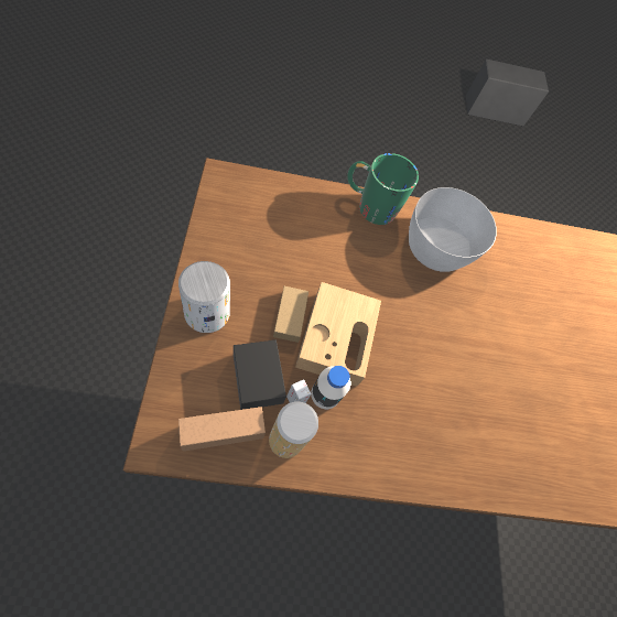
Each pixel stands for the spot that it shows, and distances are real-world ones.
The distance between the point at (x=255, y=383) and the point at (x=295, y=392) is 6.5 cm.
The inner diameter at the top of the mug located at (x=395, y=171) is 8.2 cm.
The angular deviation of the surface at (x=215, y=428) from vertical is 90°.
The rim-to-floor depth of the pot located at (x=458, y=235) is 7.2 cm.
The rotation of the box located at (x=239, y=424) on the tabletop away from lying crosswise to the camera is 10°.
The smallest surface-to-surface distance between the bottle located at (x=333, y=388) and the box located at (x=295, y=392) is 1.6 cm.
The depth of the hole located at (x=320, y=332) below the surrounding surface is 0.7 cm.
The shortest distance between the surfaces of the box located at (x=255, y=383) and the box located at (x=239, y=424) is 0.9 cm.
